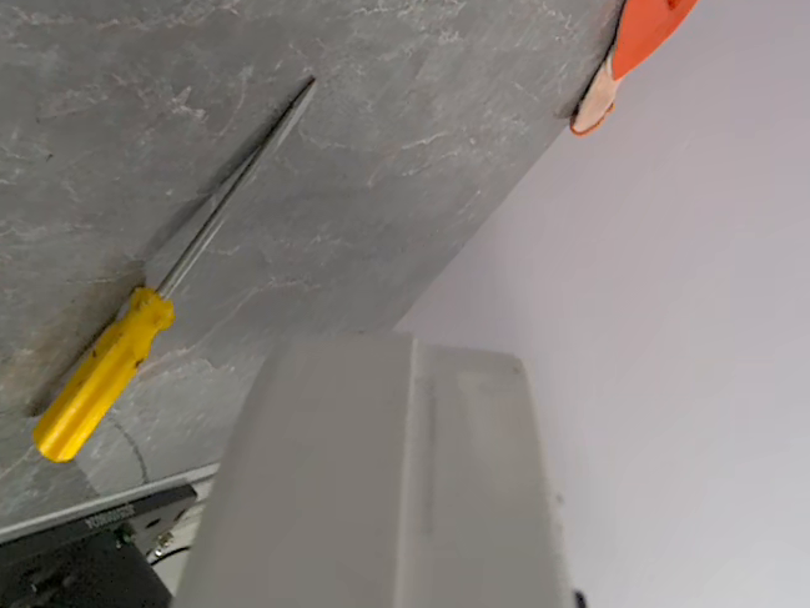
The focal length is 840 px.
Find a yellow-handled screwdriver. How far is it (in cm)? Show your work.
Location: (99, 381)
Edge pixels: (45, 457), (312, 79)
Size in pixels = √((312 - 45)² + (457 - 79)²) = 463 px
Actual size ≈ 16.0 cm
Distance = focal length · actual size / size in pixels = 840 · 16.0 / 463 = 29.0 cm
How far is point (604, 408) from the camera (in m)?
0.661
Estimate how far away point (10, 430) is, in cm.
30.9
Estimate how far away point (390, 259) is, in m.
0.535
